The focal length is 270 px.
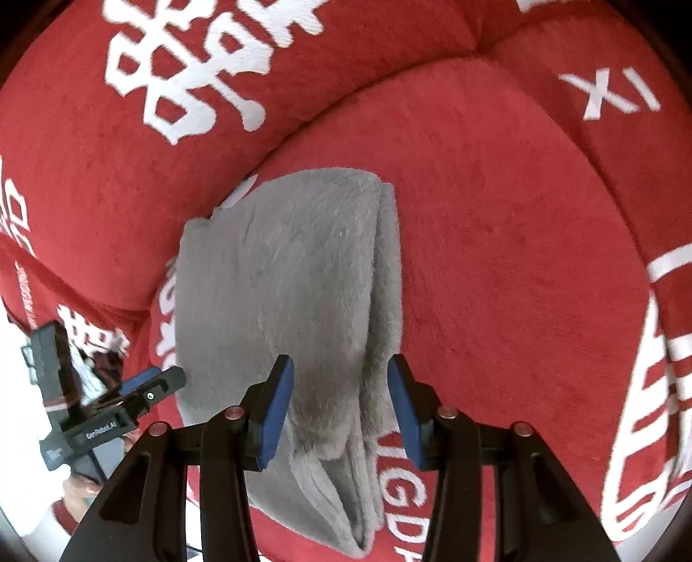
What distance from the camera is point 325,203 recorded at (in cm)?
14.6

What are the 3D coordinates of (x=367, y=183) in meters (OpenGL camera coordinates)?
(0.016, 0.061, -0.140)

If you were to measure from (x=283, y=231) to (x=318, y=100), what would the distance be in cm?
14.0

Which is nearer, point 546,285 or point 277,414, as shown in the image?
point 277,414

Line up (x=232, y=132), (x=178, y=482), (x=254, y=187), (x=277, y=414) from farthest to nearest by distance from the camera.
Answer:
(x=254, y=187), (x=232, y=132), (x=277, y=414), (x=178, y=482)

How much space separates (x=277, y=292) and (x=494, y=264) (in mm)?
122

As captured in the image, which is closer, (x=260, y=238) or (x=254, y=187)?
(x=260, y=238)

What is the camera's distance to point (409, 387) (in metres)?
0.090

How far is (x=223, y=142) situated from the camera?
19.7cm

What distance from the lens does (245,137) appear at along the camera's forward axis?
203 millimetres

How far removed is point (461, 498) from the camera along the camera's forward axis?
0.043 metres

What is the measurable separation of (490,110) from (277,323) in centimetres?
20.7

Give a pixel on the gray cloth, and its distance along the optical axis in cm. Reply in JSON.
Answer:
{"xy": [293, 277], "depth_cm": 14.6}

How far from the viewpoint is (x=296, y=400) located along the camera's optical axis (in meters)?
0.128

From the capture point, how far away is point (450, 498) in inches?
1.71

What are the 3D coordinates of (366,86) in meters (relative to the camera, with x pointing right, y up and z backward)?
(0.027, 0.195, -0.194)

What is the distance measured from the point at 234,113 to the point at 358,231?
0.513 ft

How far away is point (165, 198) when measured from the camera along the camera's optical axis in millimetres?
231
